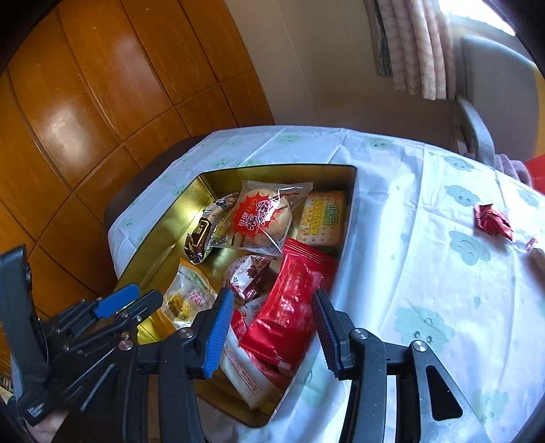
So how far away from us is pixel column 170, row 251 in this picture in mm?
319
Depth of pixel column 228, row 96 from the viewer in mm?
1232
State how much farther from the camera pixel column 310, row 127 is than pixel column 215, row 204. Report lengths in mm.
169
Is pixel column 162, row 315 more distant from the camera than 310mm?
No
Find the distance between pixel column 435, row 199 and the camera. Report lengths in mm.
220
Using depth, how far is pixel column 162, row 315 from pixel column 170, row 251 in mm?
134
